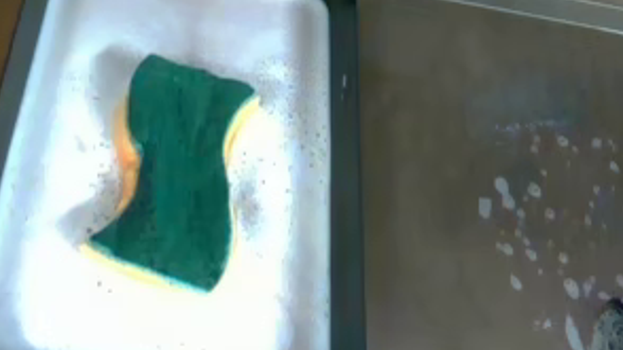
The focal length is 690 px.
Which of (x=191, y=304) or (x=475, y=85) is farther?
(x=475, y=85)

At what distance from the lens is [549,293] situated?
0.41 metres

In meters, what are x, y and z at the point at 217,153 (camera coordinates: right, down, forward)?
(-0.049, -0.011, 0.350)

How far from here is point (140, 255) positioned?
319mm

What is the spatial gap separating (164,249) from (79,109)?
99 millimetres

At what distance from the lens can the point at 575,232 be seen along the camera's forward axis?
431mm

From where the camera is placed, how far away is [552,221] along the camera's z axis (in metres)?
0.43

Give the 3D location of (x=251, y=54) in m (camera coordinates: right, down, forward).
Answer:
(-0.037, -0.073, 0.409)

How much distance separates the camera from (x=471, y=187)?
42.2 centimetres

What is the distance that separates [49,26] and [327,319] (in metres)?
0.22

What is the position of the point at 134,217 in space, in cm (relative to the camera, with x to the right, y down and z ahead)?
(-8.4, 2.0, 32.4)

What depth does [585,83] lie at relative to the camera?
48.5 cm

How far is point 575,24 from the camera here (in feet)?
1.66

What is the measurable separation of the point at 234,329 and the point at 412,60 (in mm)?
211

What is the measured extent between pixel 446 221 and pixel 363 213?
0.166ft

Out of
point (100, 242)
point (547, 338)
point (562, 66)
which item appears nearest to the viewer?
point (100, 242)

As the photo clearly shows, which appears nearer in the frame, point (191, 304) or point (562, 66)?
point (191, 304)

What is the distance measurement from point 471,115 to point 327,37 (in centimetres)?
10.5

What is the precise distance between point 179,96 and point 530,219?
0.726ft

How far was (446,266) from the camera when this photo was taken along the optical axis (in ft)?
1.30

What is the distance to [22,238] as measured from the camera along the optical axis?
33.1 centimetres

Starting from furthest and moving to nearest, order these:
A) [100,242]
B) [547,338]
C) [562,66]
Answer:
1. [562,66]
2. [547,338]
3. [100,242]

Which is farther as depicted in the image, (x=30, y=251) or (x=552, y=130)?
(x=552, y=130)
